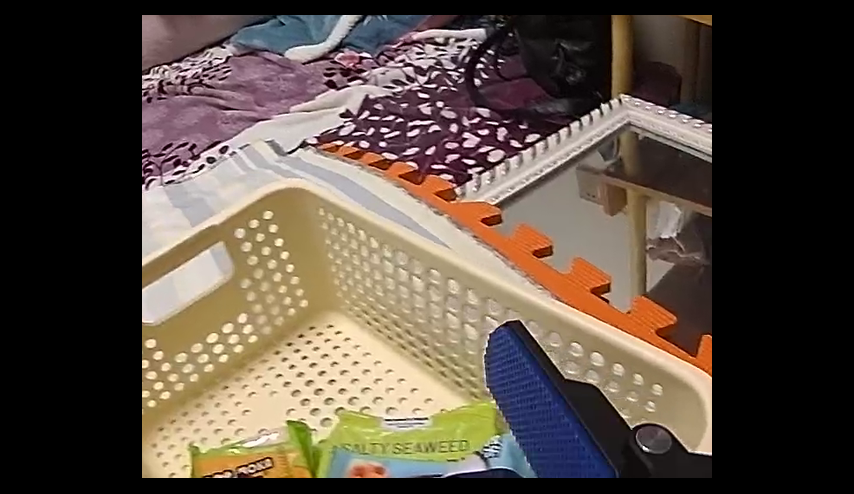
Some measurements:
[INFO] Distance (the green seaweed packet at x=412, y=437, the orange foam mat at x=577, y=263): 19.9 cm
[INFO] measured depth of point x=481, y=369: 26.9 cm
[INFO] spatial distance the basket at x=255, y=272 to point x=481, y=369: 15.7 cm
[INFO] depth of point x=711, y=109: 79.3 cm
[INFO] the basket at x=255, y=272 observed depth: 32.8 cm
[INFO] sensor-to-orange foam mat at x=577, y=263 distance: 38.8 cm
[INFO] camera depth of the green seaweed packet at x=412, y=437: 24.6 cm
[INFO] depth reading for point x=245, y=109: 91.9 cm
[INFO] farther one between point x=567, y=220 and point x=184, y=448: Point x=567, y=220
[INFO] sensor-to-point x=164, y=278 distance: 30.2 cm
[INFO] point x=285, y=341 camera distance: 35.8 cm
